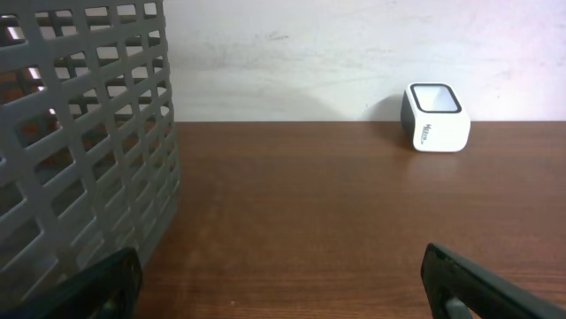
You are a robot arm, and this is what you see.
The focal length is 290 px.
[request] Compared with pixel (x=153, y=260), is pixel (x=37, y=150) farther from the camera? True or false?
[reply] False.
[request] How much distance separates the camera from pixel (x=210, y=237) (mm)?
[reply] 332 mm.
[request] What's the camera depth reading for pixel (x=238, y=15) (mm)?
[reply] 531 mm.
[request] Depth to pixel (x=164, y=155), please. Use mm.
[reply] 308 mm.
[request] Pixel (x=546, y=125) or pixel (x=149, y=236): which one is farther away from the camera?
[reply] Pixel (x=546, y=125).
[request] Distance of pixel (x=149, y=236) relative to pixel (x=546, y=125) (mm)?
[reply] 750 mm.
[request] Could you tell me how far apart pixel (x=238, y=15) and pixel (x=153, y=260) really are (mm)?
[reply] 441 mm.
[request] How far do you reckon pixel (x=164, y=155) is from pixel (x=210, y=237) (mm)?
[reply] 107 mm.
